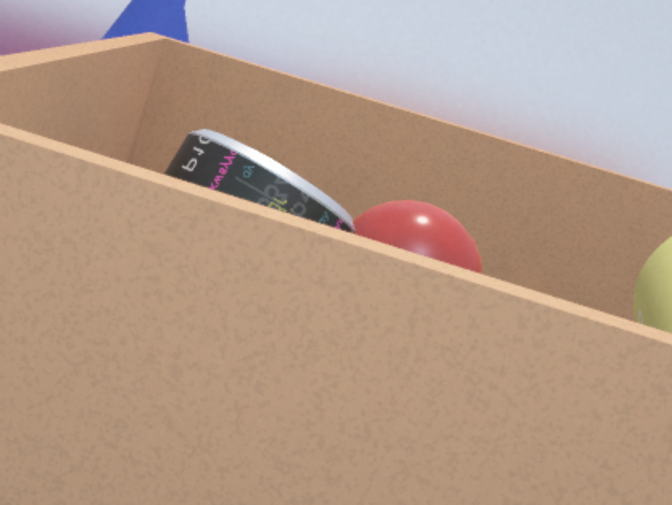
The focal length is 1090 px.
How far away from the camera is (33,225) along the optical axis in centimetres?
26.5

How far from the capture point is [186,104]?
645 mm

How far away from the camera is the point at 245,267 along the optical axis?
0.266 m

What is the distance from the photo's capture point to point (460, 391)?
10.67 inches

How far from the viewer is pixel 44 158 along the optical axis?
10.29 inches

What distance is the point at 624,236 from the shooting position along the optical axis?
0.655m

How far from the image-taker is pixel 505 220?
0.655 meters

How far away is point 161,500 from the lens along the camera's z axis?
281mm

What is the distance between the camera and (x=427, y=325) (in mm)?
268
